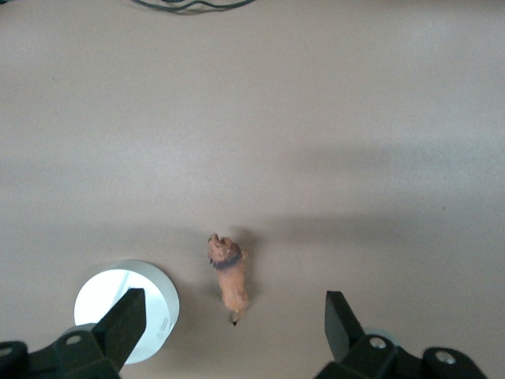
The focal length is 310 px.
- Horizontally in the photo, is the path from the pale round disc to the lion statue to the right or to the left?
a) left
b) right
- b) right
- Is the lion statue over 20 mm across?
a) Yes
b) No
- a) Yes
